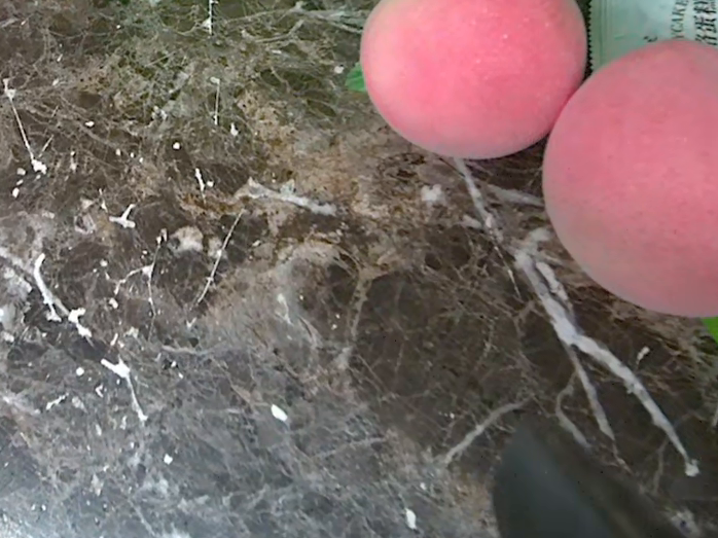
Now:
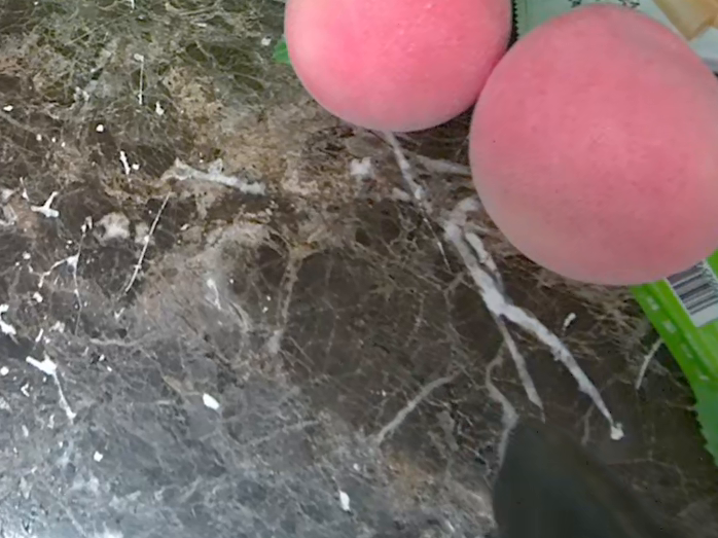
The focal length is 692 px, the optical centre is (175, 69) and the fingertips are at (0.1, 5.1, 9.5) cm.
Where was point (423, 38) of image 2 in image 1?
[499, 67]
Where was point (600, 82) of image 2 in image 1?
[676, 114]
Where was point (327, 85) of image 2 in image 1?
[402, 110]
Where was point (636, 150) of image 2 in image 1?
[713, 180]
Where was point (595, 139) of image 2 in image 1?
[671, 168]
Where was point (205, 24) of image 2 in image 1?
[280, 51]
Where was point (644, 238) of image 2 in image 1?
out of view
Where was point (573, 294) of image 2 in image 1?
[647, 328]
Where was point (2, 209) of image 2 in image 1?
[81, 218]
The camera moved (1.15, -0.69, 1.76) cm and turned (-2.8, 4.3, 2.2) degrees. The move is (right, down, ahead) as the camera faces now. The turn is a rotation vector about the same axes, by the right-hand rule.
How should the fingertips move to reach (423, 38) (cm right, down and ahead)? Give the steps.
Match in image 1: (499, 67)
Lens distortion: small, but non-square pixels can throw off triangulation
Estimated depth ≈ 22.3 cm
Right of the camera = (x - centre x) × depth / focal length = (423 - 175) × 22.3 / 692 = 8.0 cm
Down from the camera = (y - centre y) × depth / focal length = (38 - 69) × 22.3 / 692 = -1.0 cm
Offset = (right, down, depth) - fingertips = (8.0, -1.0, 22.3) - (0.1, 5.1, 9.5) = (7.9, -6.1, 12.8) cm
Between the fingers? no
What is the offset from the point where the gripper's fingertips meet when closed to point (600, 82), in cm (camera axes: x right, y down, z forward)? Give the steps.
Match in image 1: (676, 114)
Lens distortion: small, but non-square pixels can throw off triangulation
Estimated depth ≈ 19.9 cm
Right of the camera = (x - centre x) × depth / focal length = (600 - 175) × 19.9 / 692 = 12.2 cm
Down from the camera = (y - centre y) × depth / focal length = (82 - 69) × 19.9 / 692 = 0.4 cm
Offset = (right, down, depth) - fingertips = (12.2, 0.4, 19.9) - (0.1, 5.1, 9.5) = (12.1, -4.7, 10.4) cm
Between the fingers? no
